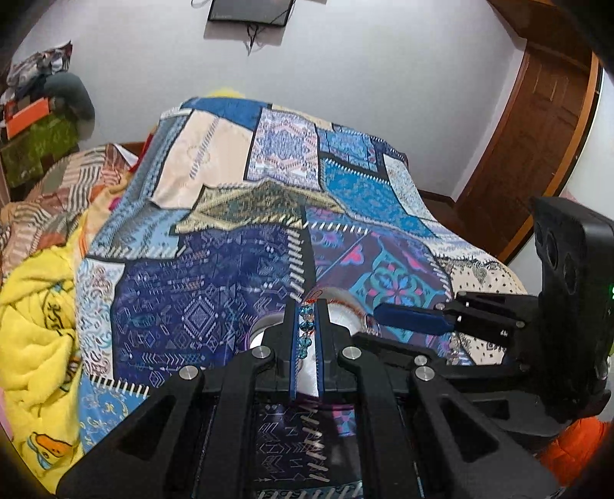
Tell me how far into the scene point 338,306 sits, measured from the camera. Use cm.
19.0 cm

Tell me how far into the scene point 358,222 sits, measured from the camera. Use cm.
32.7 cm

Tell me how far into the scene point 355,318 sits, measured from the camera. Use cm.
18.3 cm

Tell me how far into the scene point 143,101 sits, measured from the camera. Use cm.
88.7 cm

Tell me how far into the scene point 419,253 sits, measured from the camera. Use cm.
31.1 cm

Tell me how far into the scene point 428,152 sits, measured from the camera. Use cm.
160.5 cm

